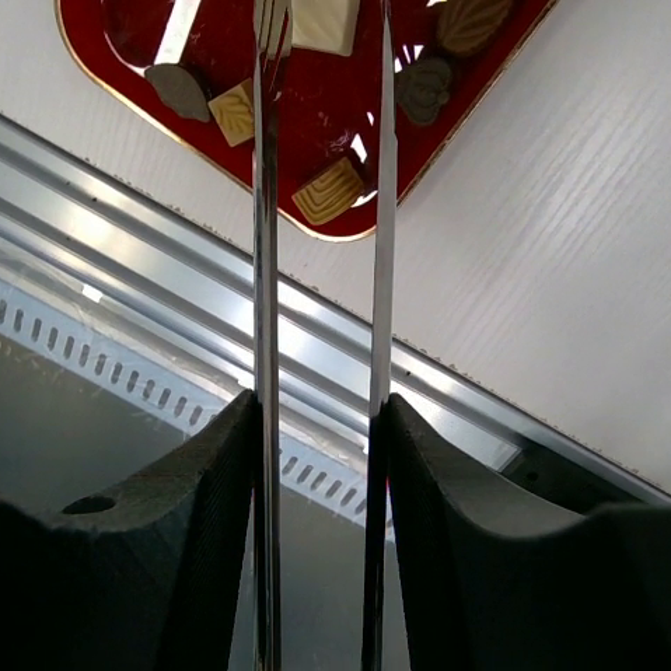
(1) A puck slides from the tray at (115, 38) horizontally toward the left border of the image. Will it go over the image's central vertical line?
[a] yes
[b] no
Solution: [b] no
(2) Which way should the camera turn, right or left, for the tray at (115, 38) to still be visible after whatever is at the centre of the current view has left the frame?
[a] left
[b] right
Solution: [a] left
